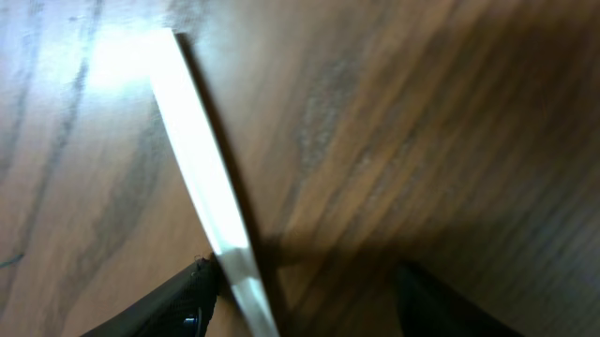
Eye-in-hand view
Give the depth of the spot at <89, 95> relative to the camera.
about 8.1 cm

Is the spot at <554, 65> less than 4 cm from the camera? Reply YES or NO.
NO

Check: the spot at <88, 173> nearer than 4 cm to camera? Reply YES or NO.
NO

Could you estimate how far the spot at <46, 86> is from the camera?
about 8.1 cm

